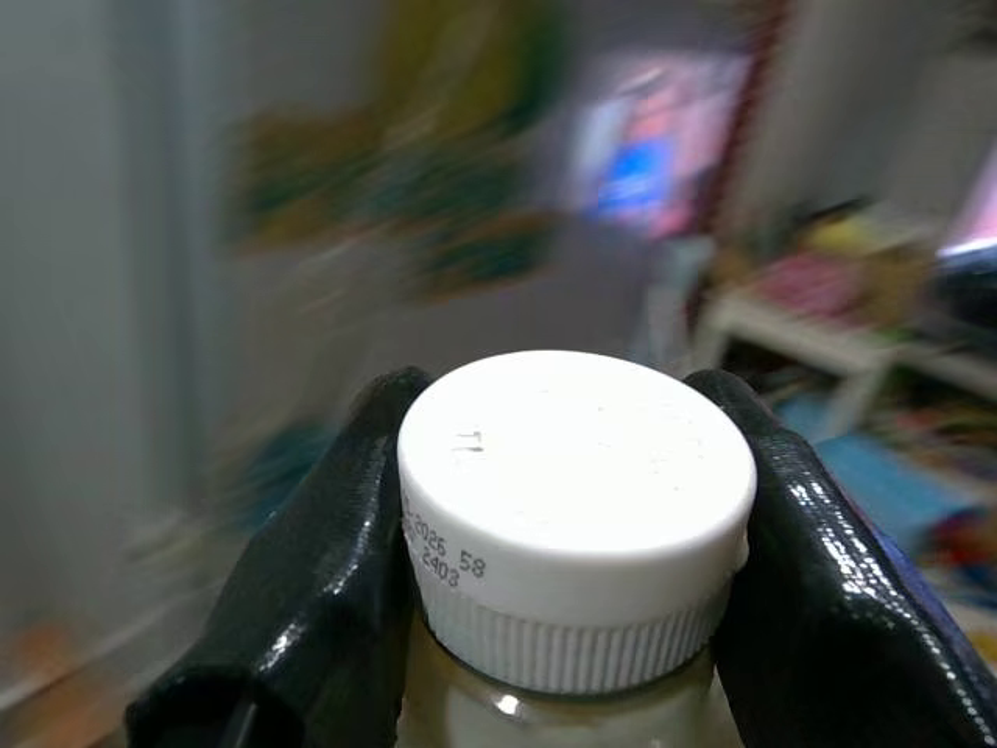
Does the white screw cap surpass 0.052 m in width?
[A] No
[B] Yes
A
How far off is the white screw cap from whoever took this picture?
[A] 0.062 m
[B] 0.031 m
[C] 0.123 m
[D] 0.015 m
A
